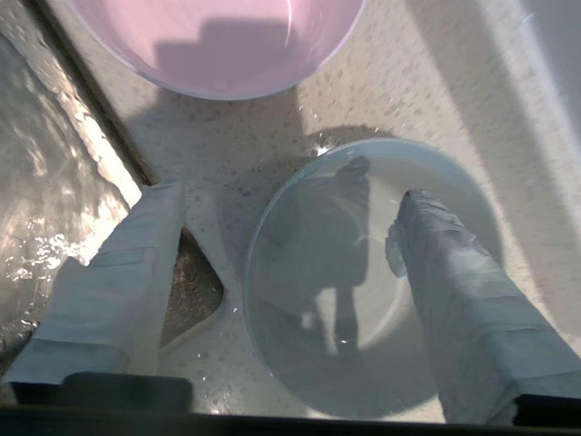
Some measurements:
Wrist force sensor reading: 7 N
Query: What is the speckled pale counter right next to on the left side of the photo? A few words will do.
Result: A shiny metal sink or basin
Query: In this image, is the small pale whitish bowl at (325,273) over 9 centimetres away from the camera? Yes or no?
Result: yes
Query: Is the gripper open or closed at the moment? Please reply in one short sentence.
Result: The gripper is open.
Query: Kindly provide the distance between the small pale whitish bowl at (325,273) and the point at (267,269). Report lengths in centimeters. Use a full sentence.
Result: In the real scene, the small pale whitish bowl at (325,273) and the point at (267,269) are separated by 3.2 centimetres, point to point.
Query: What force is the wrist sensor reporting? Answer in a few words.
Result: 7 N
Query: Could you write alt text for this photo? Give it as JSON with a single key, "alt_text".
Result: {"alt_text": "Two tape-wrapped gripper fingers over a sunlit speckled counter with a whitish bowl, a pink bowl and a shiny metal basin."}
